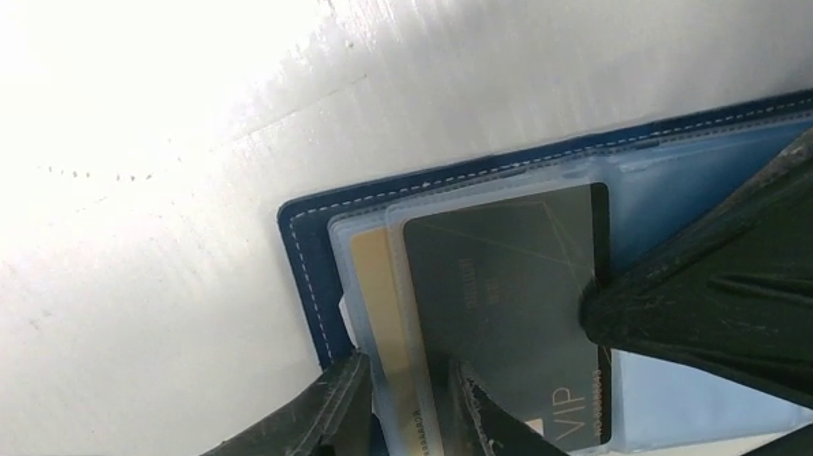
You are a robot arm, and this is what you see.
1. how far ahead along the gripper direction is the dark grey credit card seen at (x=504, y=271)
1.7 cm
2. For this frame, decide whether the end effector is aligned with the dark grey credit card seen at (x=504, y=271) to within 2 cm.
no
